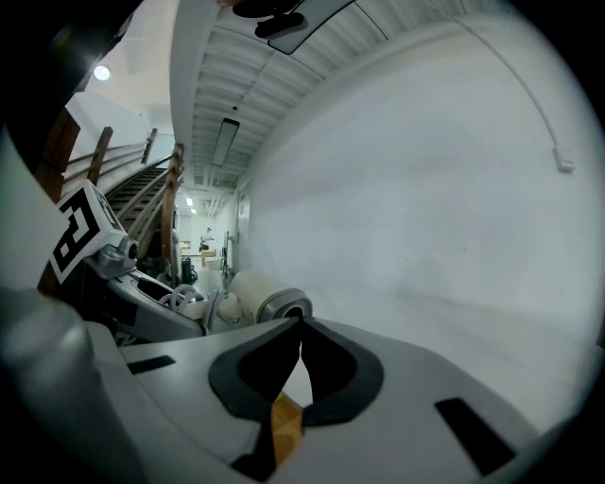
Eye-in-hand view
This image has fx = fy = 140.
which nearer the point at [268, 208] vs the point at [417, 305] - The point at [417, 305].
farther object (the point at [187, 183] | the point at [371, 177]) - The point at [187, 183].
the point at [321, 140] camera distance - 1.00 metres.
